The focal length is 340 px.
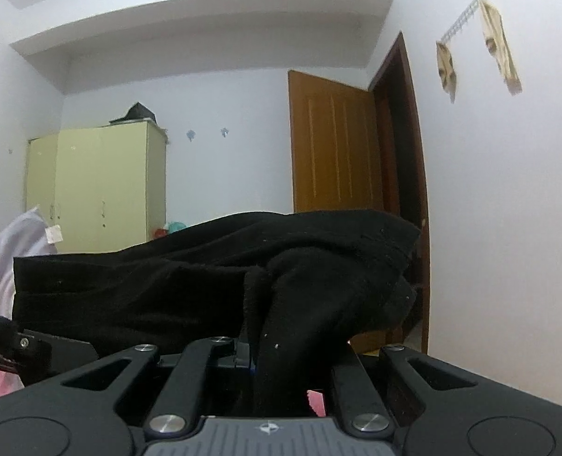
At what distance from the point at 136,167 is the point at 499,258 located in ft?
7.00

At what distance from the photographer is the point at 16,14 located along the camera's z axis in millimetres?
1644

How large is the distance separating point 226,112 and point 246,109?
15.6cm

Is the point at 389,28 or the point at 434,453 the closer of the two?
the point at 434,453

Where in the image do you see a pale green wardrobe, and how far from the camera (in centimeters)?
(95, 186), 213.3 centimeters

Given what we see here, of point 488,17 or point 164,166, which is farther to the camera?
point 164,166

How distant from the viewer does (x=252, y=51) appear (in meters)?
2.60

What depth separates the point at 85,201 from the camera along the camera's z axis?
6.983 feet

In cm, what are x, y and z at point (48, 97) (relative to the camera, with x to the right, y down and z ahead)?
(-195.1, -112.7, 228.5)

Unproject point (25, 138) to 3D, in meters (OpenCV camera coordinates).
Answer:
(-1.941, -0.707, 2.048)

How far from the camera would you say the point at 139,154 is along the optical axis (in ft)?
7.08

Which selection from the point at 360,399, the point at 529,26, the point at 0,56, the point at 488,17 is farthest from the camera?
the point at 0,56

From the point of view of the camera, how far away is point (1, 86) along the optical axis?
1.67 m

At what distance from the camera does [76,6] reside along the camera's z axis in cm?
171.9

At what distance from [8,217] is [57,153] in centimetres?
59.7

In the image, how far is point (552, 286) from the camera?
0.76 meters

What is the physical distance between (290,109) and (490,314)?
5.626ft

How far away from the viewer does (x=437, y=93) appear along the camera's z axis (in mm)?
1453

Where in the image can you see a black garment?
[188,289]

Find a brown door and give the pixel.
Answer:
(333,144)
